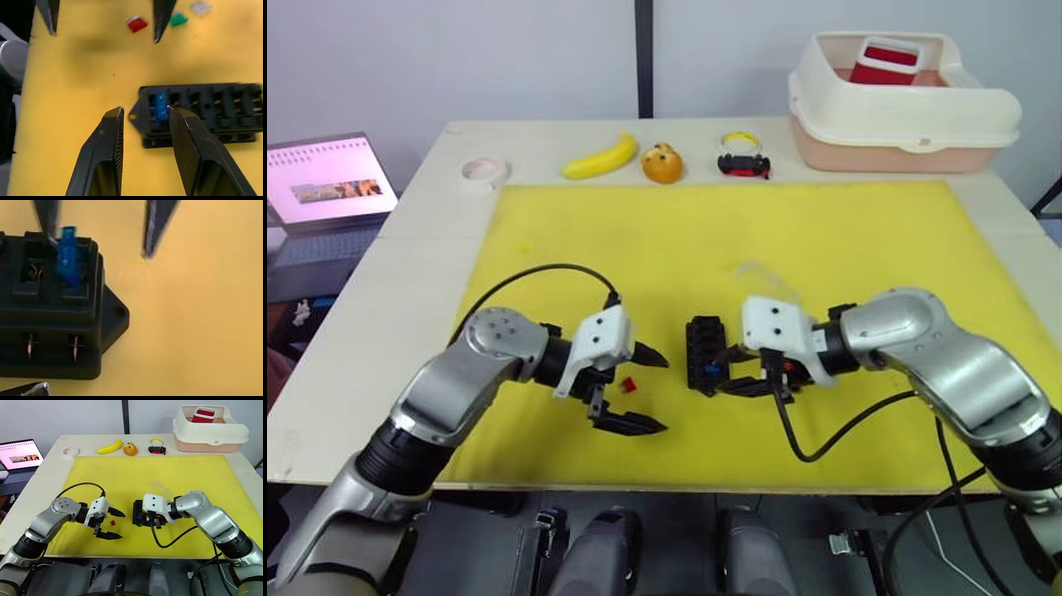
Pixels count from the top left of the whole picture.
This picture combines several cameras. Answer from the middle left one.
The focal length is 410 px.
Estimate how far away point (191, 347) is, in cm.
15.6
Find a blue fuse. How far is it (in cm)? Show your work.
Position in the image: (69, 257)
Opposite edges: (67, 226), (70, 286)
Span in the image = sqrt((70 - 67)**2 + (286 - 226)**2) = 60 px
Actual span ~ 1.8 cm
Distance from the camera = focal length * actual span / span in the image = 410 * 1.8 / 60 = 12.3 cm
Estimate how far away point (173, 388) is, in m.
0.145
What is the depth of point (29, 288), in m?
0.122
